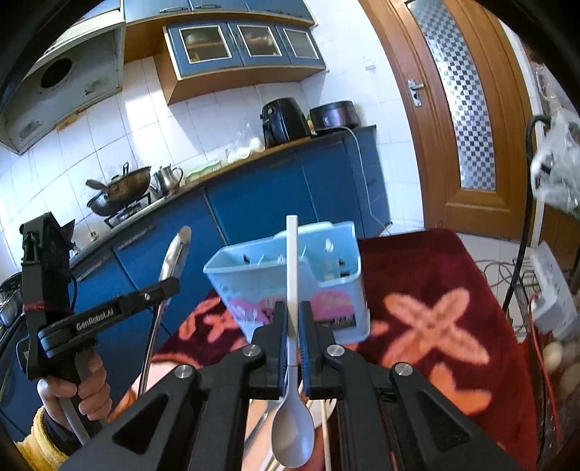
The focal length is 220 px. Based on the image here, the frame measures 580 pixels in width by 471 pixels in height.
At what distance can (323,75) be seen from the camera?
1.298m

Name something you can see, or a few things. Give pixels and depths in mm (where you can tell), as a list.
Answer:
- light blue slotted utensil holder (254, 283): 248 mm
- white plastic spoon (293, 431)
- metal utensil (174, 254): 208 mm

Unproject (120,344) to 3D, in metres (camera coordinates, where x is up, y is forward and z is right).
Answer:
(-0.336, 0.580, -0.616)

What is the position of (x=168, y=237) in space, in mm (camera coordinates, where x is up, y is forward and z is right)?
(48, 672, -414)

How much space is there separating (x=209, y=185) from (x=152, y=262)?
13.21 inches

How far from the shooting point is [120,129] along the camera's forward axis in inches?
31.42

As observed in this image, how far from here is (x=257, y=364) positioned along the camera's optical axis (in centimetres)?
7.4

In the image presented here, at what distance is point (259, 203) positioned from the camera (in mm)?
876

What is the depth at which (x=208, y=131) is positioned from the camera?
1.132 meters

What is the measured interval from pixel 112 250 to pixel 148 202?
35.0 centimetres

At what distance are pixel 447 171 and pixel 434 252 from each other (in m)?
1.130

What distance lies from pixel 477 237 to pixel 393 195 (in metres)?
0.710

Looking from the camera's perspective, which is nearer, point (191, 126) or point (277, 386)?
point (277, 386)

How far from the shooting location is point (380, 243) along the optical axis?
1.473 ft

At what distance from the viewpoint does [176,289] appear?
19.3 centimetres

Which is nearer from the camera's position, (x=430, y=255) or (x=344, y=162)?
(x=430, y=255)

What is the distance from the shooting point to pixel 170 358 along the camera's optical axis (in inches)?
12.52

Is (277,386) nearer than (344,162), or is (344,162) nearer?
(277,386)
